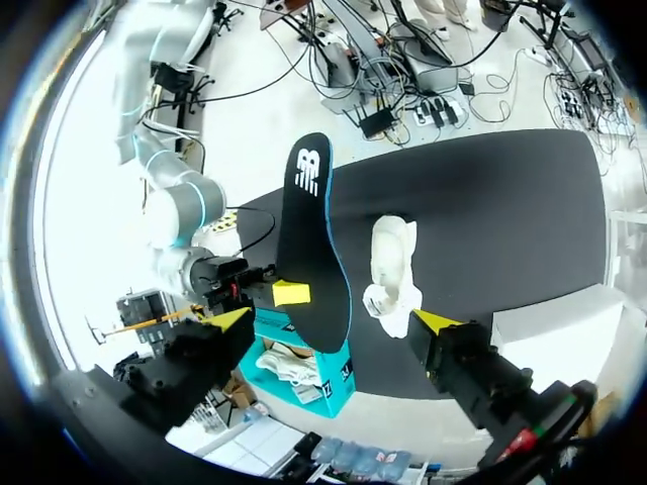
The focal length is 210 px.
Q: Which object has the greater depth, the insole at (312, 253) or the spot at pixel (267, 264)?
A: The spot at pixel (267, 264) is deeper.
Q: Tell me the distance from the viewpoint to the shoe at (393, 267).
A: It's about 0.388 m away.
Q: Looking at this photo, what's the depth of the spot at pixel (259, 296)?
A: The spot at pixel (259, 296) sits about 0.233 m away.
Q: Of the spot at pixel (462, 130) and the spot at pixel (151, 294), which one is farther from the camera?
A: It would be the spot at pixel (151, 294).
